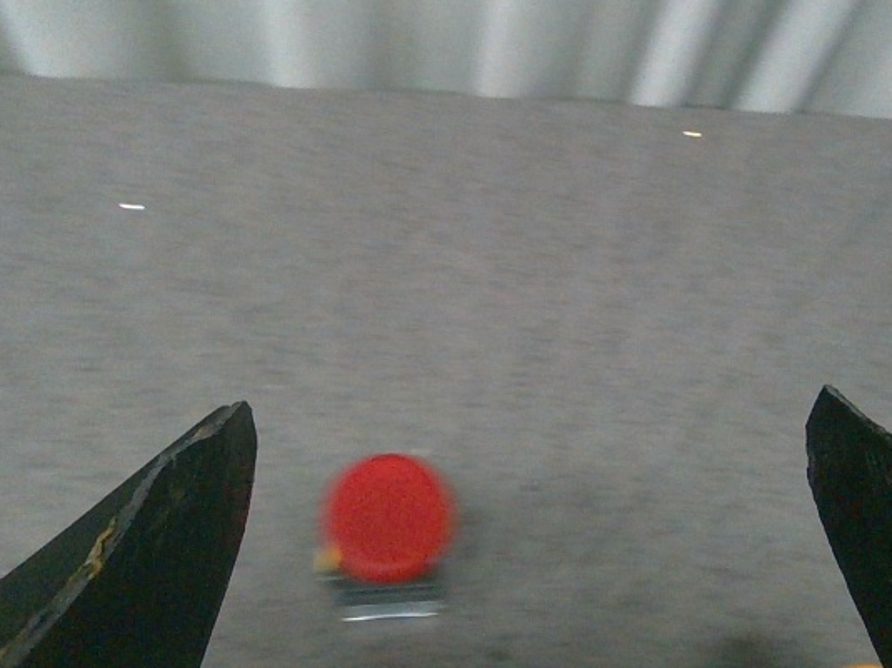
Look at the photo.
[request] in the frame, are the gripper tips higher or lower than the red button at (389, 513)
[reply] Higher.
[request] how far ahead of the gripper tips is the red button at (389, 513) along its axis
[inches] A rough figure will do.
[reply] 2 inches.
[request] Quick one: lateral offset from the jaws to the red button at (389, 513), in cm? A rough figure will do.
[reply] Left: 3 centimeters.
